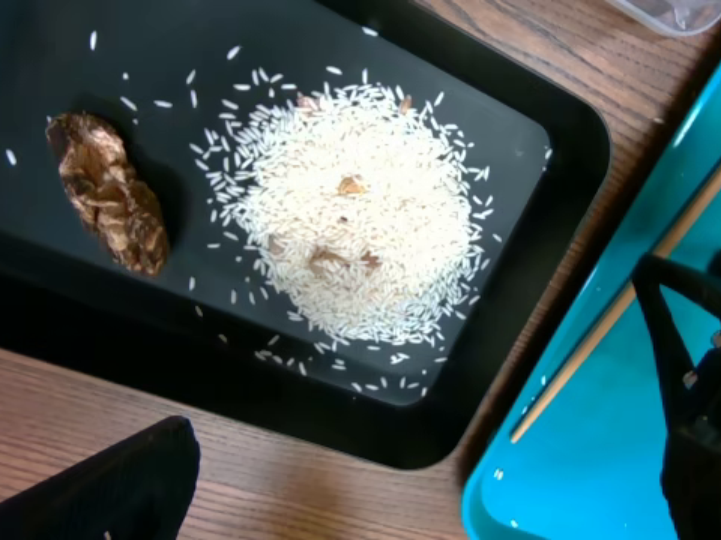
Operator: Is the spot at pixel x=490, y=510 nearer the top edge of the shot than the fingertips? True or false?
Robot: False.
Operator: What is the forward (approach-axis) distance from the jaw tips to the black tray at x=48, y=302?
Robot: Estimated 11.8 centimeters.
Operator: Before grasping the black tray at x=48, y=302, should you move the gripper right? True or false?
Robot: false
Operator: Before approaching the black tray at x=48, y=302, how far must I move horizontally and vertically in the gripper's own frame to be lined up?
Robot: Move the gripper 17.3 centimeters left and 3.6 centimeters down.
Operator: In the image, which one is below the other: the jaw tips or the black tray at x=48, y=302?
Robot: The jaw tips appear below the black tray at x=48, y=302 in the image.
